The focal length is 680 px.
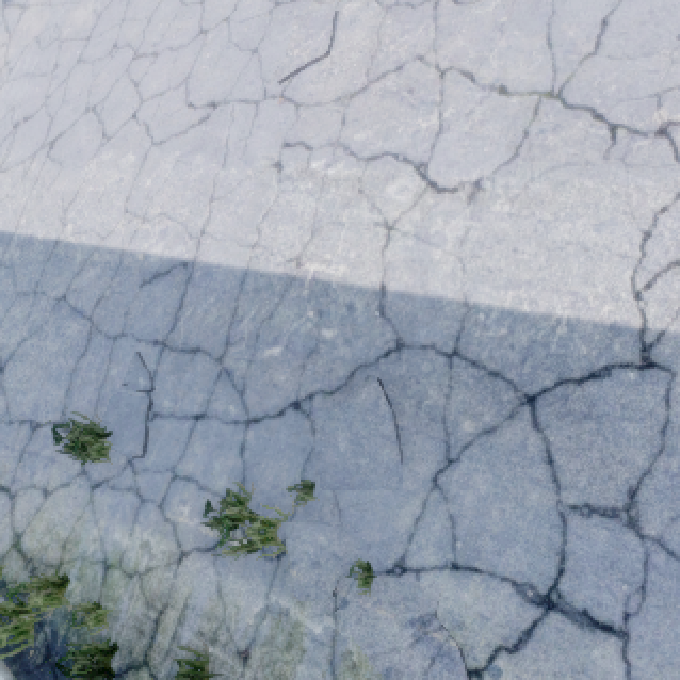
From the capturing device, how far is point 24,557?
5.80 meters

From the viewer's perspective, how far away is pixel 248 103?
6.31m

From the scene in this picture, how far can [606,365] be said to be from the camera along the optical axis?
3.76 metres

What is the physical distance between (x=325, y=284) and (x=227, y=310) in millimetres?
919

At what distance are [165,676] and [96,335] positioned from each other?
296 centimetres

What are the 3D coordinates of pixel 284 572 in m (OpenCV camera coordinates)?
(-0.33, 1.49, 4.45)

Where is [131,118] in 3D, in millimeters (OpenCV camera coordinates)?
(-2094, -2272, 7233)

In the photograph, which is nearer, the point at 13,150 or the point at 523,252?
the point at 523,252

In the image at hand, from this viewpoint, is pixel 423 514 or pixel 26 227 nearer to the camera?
pixel 423 514

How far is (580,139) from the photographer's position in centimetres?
433

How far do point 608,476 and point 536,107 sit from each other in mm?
2576

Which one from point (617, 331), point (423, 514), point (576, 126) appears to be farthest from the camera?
point (576, 126)

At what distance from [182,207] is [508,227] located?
3.16m

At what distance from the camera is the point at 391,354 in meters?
4.57

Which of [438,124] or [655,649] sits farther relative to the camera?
[438,124]

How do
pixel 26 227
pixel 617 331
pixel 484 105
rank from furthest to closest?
pixel 26 227
pixel 484 105
pixel 617 331

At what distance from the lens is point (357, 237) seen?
5.07 metres

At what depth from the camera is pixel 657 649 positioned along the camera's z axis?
125 inches

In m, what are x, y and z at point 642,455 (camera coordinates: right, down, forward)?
(1.63, 0.62, 3.49)

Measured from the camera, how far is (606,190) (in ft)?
13.5

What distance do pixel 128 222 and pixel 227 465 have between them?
2.83 m

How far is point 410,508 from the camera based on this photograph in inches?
162

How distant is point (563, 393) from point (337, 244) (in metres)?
2.12
